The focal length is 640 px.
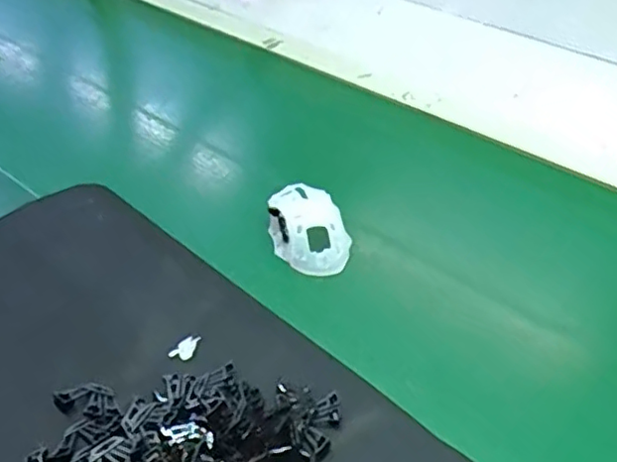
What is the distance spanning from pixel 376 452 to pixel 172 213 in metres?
1.48

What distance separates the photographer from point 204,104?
4.954 ft

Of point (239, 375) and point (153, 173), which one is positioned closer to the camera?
point (239, 375)

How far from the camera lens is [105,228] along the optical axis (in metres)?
0.60

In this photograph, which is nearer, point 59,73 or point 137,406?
point 137,406

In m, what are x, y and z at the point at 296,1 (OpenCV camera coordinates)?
(-0.021, -0.391, 1.083)

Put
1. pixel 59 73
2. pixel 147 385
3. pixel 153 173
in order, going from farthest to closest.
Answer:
pixel 153 173 > pixel 59 73 > pixel 147 385

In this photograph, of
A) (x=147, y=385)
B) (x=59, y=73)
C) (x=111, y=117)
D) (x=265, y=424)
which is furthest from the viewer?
(x=111, y=117)

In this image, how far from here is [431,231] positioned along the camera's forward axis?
1.64m

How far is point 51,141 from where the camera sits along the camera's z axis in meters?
1.32

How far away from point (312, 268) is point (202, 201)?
4.194 ft

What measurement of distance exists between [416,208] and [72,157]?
31.91 inches

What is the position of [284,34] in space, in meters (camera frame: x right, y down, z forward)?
(-0.037, -0.300, 0.970)

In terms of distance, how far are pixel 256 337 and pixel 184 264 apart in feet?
0.37

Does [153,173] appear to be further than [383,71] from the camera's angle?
Yes

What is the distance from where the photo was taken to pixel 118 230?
0.59m

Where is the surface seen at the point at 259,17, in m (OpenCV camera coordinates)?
(-0.080, -0.346, 1.030)

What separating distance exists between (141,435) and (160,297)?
0.14 meters

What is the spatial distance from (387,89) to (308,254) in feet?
1.16

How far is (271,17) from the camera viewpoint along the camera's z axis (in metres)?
1.02

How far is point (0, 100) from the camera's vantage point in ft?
3.51

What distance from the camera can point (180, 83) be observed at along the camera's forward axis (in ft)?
4.71

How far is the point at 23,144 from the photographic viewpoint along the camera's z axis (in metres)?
1.27
